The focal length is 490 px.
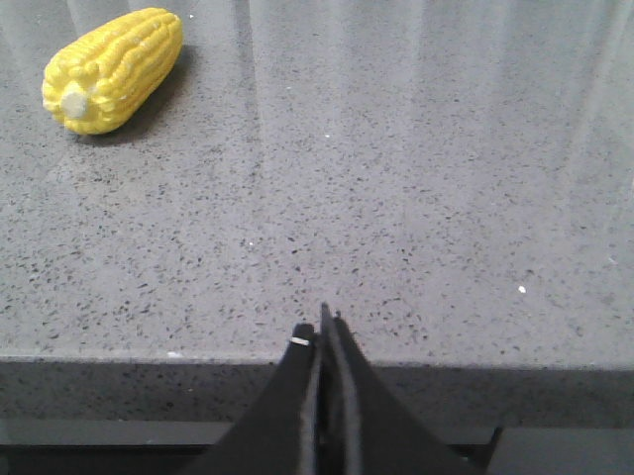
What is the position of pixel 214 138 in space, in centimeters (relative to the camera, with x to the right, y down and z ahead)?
(-6.0, -5.3, 29.3)

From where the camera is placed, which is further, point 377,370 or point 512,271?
point 512,271

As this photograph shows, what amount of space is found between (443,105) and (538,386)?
0.213 metres

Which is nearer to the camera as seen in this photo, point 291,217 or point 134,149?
point 291,217

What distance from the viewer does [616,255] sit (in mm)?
207

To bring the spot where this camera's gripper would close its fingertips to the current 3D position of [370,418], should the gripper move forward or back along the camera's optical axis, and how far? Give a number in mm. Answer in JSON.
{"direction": "back", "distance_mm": 42}

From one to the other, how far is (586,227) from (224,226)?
0.541ft

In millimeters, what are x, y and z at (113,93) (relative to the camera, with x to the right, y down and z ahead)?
(-111, -73, 271)

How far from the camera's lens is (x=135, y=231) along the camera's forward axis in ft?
0.725

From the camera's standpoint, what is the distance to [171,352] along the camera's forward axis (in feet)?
0.551

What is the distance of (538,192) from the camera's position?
9.65 inches

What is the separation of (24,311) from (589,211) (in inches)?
9.68

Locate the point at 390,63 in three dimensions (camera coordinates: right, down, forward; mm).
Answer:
(62, -130, 393)

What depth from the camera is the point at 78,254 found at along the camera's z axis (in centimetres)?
20.8

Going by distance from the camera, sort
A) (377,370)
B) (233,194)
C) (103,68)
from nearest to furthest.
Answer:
(377,370) < (233,194) < (103,68)

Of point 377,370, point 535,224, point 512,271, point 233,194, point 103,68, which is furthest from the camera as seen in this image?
point 103,68

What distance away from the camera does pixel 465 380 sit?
16.5cm

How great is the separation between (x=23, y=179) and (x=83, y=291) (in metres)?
0.102

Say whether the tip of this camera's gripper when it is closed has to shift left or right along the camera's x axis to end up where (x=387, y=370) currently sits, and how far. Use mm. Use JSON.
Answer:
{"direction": "right", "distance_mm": 22}

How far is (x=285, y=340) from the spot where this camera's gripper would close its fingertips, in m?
0.058

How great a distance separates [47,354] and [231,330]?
0.062 m

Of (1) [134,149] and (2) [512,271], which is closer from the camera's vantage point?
(2) [512,271]

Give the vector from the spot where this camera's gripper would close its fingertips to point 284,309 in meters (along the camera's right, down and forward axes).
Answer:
(-0.014, -0.001, 0.067)

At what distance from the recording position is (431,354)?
167mm

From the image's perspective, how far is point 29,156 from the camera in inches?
10.82

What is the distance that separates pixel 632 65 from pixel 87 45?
39.5 centimetres

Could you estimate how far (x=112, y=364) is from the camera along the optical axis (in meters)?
0.165
